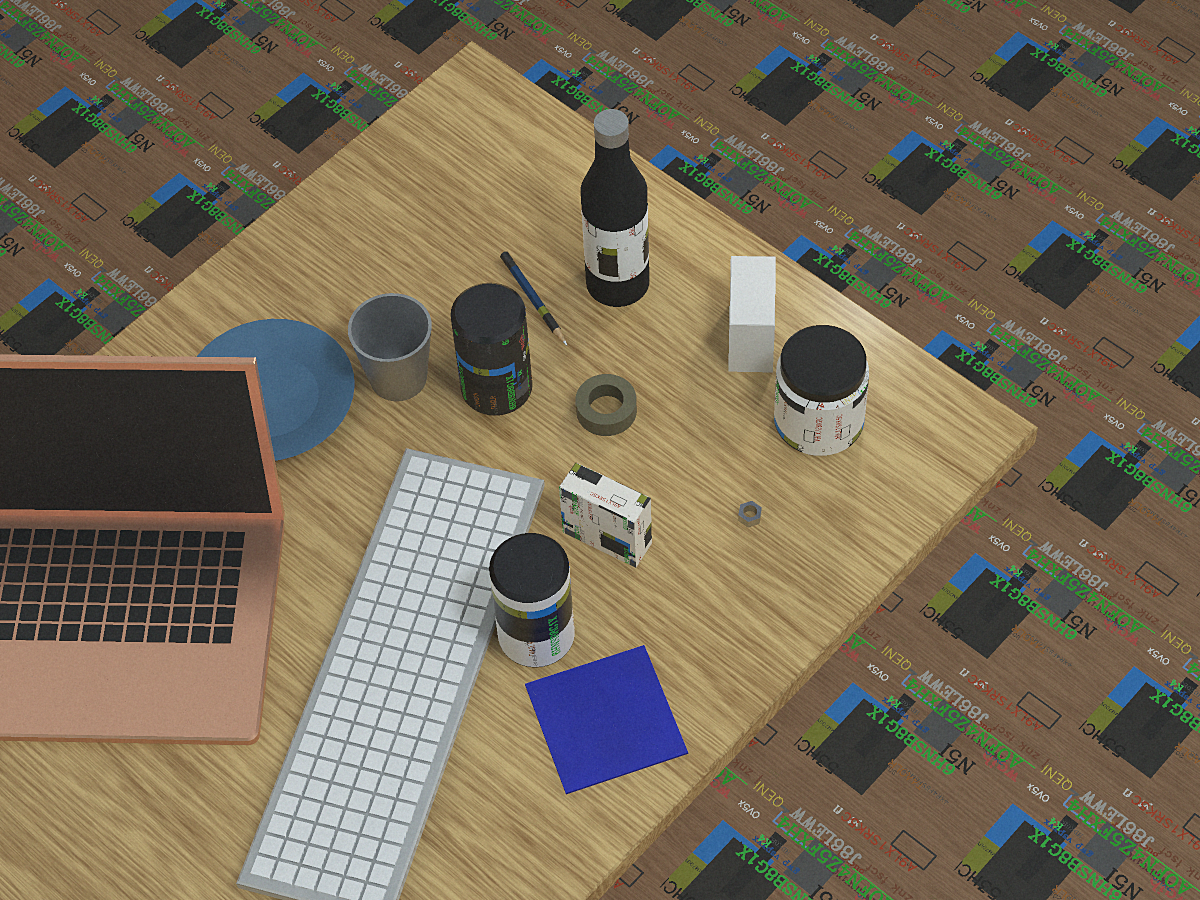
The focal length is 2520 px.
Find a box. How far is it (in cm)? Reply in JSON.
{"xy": [752, 314], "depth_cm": 225.6}
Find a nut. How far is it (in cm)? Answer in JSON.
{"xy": [747, 508], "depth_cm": 223.0}
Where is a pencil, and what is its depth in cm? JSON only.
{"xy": [532, 295], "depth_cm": 235.8}
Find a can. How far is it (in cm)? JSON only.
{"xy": [492, 348], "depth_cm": 220.3}
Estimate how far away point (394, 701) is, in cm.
212.4
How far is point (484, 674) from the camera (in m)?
2.155
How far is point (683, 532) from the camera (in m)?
2.224
